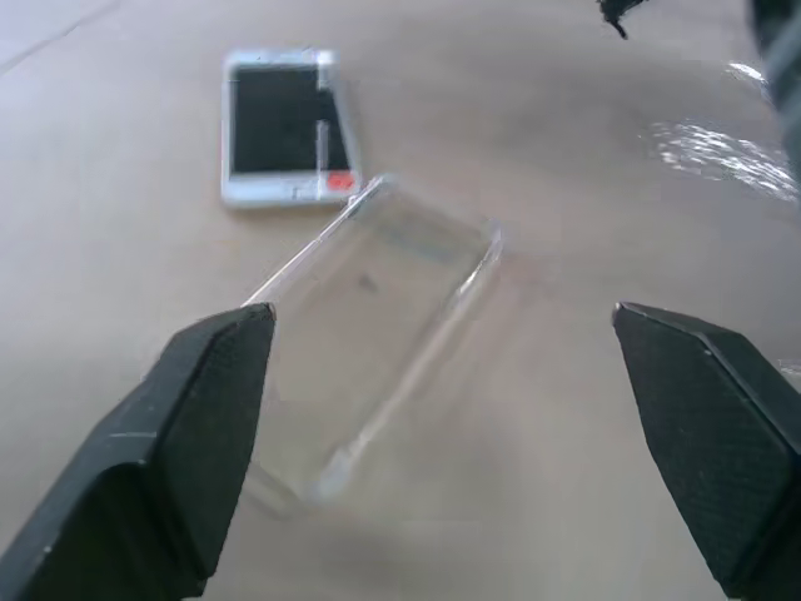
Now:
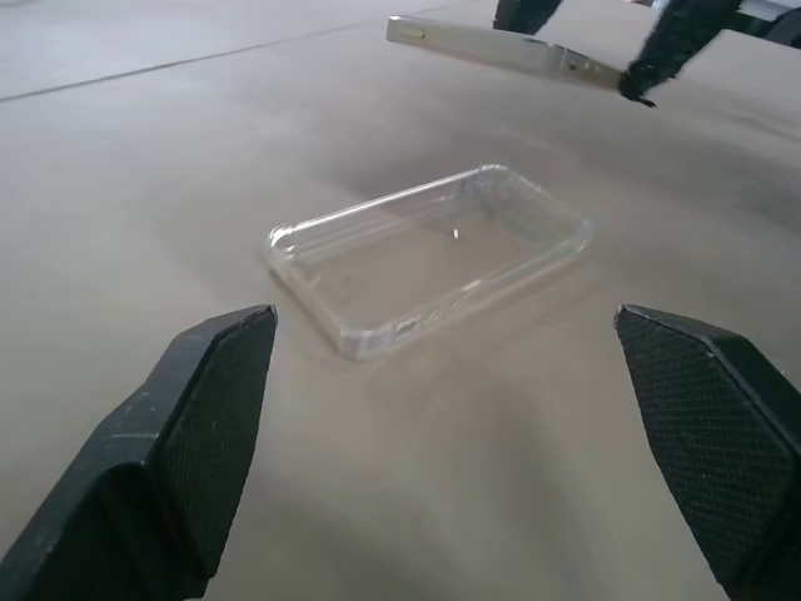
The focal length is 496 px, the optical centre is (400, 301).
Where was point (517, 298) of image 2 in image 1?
[452, 344]
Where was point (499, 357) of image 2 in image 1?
[456, 429]
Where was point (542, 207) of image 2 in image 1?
[445, 212]
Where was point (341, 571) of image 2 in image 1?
out of view
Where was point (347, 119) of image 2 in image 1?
[203, 150]
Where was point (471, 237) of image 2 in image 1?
[386, 277]
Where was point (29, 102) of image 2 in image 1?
out of view
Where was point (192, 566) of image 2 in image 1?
on the gripper
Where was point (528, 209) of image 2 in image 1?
[433, 220]
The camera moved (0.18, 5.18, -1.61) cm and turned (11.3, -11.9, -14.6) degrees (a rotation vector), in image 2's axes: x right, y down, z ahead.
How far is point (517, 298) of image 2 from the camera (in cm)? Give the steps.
Same point in image 1: (452, 344)
Lens distortion: small
Without the rotation = (452, 344) rotated by (-11.3, 11.9, 14.6) degrees = (537, 476)
Disparity in y = 476 − 298 = 178 px
Pixels from centre = 476 − 301 = 175 px
Depth = (focal length × move down − pixels from centre × move ahead) ÷ disparity = (496 × 5.18 − 175 × (-1.61)) ÷ 178 = (2569.28 − (-281.75)) ÷ 178 = 2851.03 ÷ 178 = 16.0 cm
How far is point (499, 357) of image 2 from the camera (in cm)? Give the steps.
Same point in image 1: (456, 429)
Lens distortion: small
Without the rotation = (456, 429) rotated by (-11.3, 11.9, 14.6) degrees = (520, 573)
Disparity in y = 573 − 357 = 216 px
Pixels from centre = 573 − 301 = 272 px
Depth = (focal length × move down − pixels from centre × move ahead) ÷ disparity = (496 × 5.18 − 272 × (-1.61)) ÷ 216 = (2569.28 − (-437.92)) ÷ 216 = 3007.2 ÷ 216 = 13.9 cm
